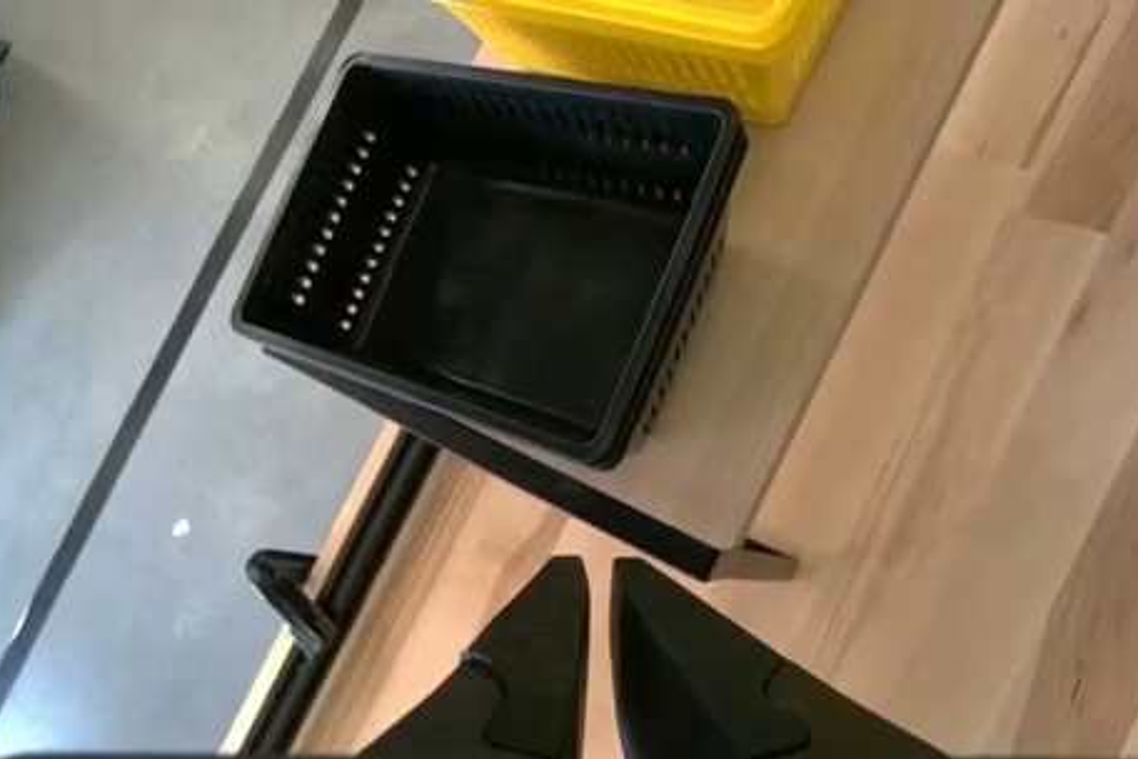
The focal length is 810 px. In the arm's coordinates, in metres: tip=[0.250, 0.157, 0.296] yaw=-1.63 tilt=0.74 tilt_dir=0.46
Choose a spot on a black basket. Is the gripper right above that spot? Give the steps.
Black basket: pixel (485, 273)
Spot straight below the gripper: (832, 663)
Offset right in the picture ≈ -0.110 m
Offset up in the picture ≈ 0.157 m
Picture right, in the arm's axes = (cos(yaw), sin(yaw)) = (cos(-1.63), sin(-1.63)) = (-0.059, -0.998)
Picture up, in the arm's axes = (-sin(yaw), cos(yaw)) = (0.998, -0.059)
Move = offset right × picture right + offset up × picture up = -0.110 × (-0.059, -0.998) + 0.157 × (0.998, -0.059) = (0.163, 0.101) m
New position = tip + move = (0.250, 0.157) + (0.163, 0.101) = (0.413, 0.258) m
Length of the move = √(0.163² + 0.101²) = 0.192 m
Lined up (within 0.02 m)? 0.192 ≥ 0.02, so no
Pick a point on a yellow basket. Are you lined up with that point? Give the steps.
Yellow basket: pixel (727, 48)
Spot straight below the gripper: (832, 663)
Offset right in the picture ≈ 0.004 m
Offset up in the picture ≈ 0.187 m
Picture right, in the arm's axes = (cos(yaw), sin(yaw)) = (cos(-1.63), sin(-1.63)) = (-0.059, -0.998)
Picture up, in the arm's axes = (-sin(yaw), cos(yaw)) = (0.998, -0.059)
Move = offset right × picture right + offset up × picture up = 0.004 × (-0.059, -0.998) + 0.187 × (0.998, -0.059) = (0.186, -0.015) m
New position = tip + move = (0.250, 0.157) + (0.186, -0.015) = (0.436, 0.142) m
Length of the move = √(0.186² + (-0.015)²) = 0.187 m
Lined up (within 0.02 m)? 0.187 ≥ 0.02, so no
